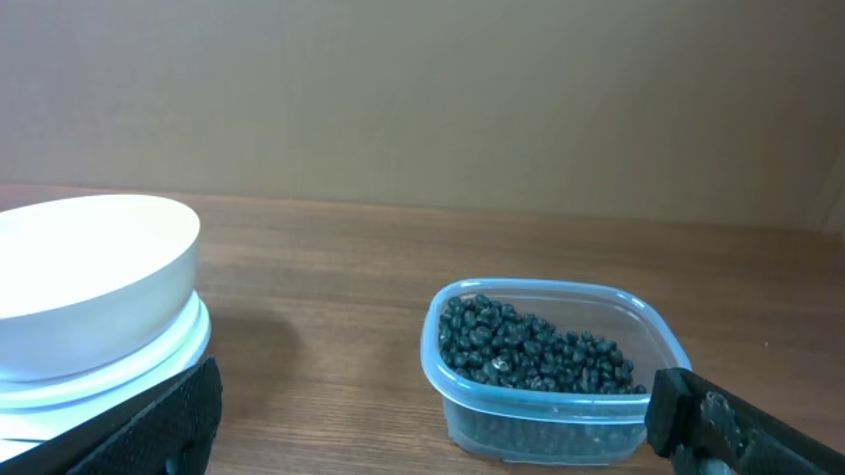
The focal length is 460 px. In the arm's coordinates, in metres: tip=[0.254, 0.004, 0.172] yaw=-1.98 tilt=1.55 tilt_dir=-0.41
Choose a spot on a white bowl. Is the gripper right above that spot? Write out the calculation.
White bowl: at (97, 251)
Spot straight below the gripper: below the picture
Offset right in the picture ≈ -0.279 m
Offset up in the picture ≈ 0.249 m
Picture right, in the arm's axes = (cos(yaw), sin(yaw)) = (cos(-1.98), sin(-1.98)) = (-0.398, -0.917)
Picture up, in the arm's axes = (-sin(yaw), cos(yaw)) = (0.917, -0.398)
Move = offset right × picture right + offset up × picture up = -0.279 × (-0.398, -0.917) + 0.249 × (0.917, -0.398) = (0.339, 0.157) m
Goal = tip + move = (0.254, 0.004) + (0.339, 0.157) = (0.593, 0.161) m
Distance to move = √(0.339² + 0.157²) = 0.374 m
Lined up (within 0.02 m)? 0.374 ≥ 0.02, so no
